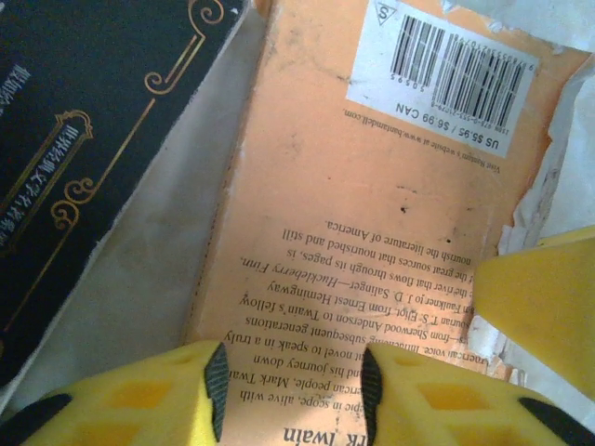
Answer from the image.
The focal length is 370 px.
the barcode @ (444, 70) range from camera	10.7 cm
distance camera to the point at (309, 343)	10.2 cm
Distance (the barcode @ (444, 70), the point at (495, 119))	2.3 cm
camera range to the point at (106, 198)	9.0 cm
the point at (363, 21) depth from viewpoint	10.1 cm
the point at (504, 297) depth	9.2 cm
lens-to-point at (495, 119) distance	11.3 cm
